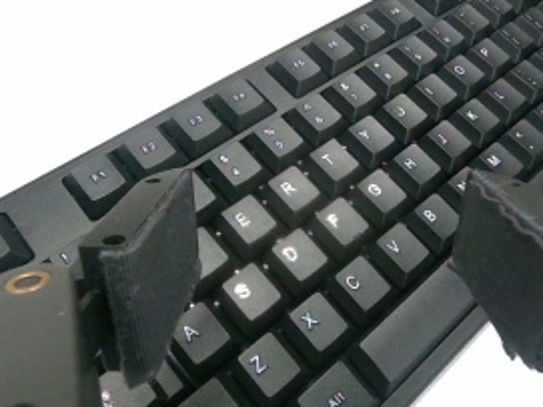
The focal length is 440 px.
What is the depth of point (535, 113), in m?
0.175
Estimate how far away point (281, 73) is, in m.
0.167
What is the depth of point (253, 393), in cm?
11.8
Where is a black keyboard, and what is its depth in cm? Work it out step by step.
Position in the image: (331, 143)
Edge pixels: (278, 51), (446, 364)
Size in the image = √((446 - 278)² + (364 - 51)²) = 355 px
Actual size ≈ 12.9 cm
Distance = focal length · actual size / size in the image = 440 · 12.9 / 355 = 16.0 cm
